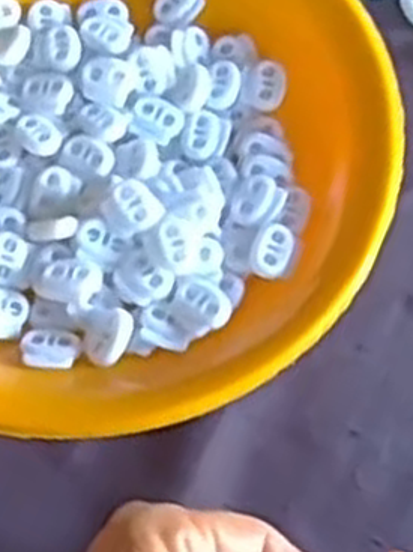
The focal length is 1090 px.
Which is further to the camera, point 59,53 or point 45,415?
point 59,53

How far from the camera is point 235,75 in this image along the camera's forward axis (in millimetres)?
454

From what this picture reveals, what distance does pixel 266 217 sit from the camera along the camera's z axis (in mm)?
421

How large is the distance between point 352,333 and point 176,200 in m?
0.09

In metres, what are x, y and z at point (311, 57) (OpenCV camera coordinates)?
(0.043, -0.090, 0.446)

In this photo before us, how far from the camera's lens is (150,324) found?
0.41 m

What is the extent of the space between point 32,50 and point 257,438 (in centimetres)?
19.0

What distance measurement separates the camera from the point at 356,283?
397 mm

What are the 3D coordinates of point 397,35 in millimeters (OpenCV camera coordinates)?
(85, -108, 484)

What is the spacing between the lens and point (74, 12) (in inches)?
18.51

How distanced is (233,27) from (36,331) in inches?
6.33

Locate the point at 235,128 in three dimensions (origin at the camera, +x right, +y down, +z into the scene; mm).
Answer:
(12, -61, 447)

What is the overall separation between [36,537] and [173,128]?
169 mm

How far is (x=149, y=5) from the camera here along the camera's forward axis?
1.553ft

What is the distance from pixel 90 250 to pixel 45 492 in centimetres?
9.1

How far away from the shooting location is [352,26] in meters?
0.43

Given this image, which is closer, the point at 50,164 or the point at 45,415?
the point at 45,415

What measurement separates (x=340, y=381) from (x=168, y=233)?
0.09 meters

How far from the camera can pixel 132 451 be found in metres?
0.40

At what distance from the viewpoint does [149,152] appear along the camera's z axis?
17.34 inches
